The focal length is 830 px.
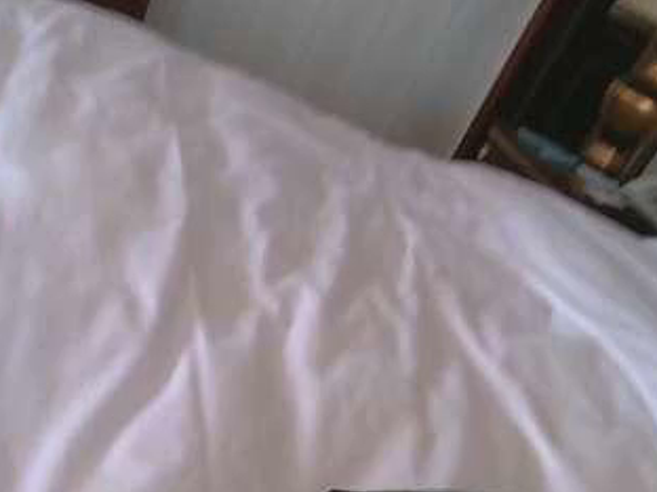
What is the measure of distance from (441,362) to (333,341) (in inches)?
5.90

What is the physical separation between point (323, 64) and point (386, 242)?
2538mm

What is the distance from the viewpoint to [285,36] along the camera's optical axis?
3487 mm

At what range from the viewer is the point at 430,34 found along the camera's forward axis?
11.880 ft

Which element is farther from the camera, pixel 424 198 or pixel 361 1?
pixel 361 1

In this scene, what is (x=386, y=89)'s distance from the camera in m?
3.69

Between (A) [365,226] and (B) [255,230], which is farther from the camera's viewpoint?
(A) [365,226]

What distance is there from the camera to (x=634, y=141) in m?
2.54

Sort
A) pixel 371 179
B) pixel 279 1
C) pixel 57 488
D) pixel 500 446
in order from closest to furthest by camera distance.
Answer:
pixel 57 488
pixel 500 446
pixel 371 179
pixel 279 1

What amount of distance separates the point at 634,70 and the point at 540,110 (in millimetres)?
1145

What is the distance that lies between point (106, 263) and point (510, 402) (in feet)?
1.44

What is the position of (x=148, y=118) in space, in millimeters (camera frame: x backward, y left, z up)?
(-1087, 233, 162)

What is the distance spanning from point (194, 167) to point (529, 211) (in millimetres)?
711

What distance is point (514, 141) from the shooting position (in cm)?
247.0

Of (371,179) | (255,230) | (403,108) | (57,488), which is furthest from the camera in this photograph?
(403,108)

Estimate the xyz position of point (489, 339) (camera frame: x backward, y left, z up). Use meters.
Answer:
(-0.997, -0.192, -0.114)

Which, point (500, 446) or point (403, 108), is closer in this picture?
point (500, 446)

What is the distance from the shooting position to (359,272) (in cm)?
99.3

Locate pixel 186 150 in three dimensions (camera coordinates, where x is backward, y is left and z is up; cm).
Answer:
(-106.1, 18.0, 11.9)

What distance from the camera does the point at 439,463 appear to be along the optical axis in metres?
0.68

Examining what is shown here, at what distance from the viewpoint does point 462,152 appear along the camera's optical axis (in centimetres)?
381.5

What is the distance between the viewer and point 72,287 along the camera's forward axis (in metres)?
0.67

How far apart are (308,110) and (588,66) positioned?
2371 mm
